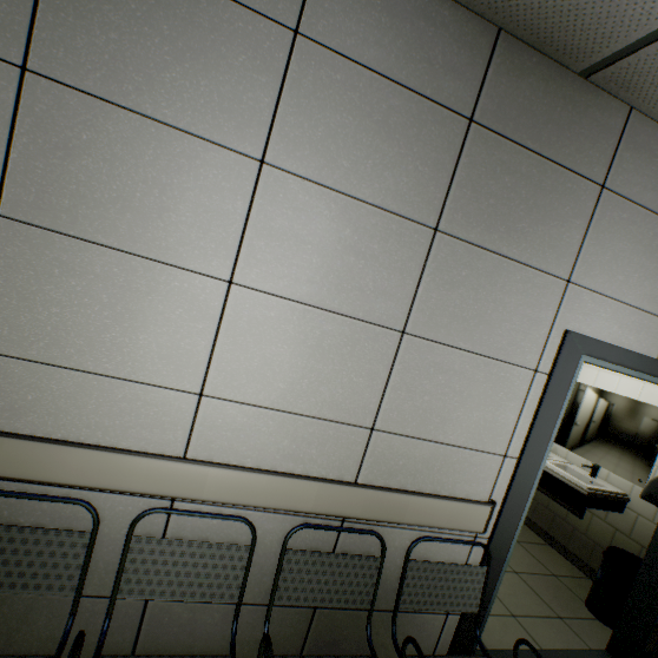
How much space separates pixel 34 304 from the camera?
1.35 meters

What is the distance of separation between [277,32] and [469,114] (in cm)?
87

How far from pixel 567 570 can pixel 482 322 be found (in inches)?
146

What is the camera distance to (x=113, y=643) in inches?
63.4

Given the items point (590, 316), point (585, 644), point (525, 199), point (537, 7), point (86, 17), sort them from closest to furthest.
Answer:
point (86, 17) < point (537, 7) < point (525, 199) < point (590, 316) < point (585, 644)

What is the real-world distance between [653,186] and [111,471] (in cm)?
294

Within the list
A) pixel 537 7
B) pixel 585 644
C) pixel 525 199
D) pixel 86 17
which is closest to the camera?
pixel 86 17

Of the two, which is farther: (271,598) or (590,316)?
(590,316)

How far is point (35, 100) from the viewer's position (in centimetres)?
127

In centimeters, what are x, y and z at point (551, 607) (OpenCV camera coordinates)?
(191, 241, 322)

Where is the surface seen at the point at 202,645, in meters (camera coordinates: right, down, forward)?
(-0.61, 1.52, 1.73)

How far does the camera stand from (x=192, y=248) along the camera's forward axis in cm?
147

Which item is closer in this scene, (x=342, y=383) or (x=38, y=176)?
(x=38, y=176)

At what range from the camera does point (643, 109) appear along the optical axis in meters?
1.91

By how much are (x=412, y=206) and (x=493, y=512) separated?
1.70m

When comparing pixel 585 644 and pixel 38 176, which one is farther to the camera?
pixel 585 644

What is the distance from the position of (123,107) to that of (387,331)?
1343mm

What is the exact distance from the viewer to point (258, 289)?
157cm

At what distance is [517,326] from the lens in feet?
6.40

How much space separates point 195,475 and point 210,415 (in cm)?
26

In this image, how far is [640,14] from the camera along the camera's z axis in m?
1.45

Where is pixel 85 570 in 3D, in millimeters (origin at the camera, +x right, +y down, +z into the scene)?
(-970, 962, 1434)

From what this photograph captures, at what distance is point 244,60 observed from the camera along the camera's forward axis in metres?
1.43
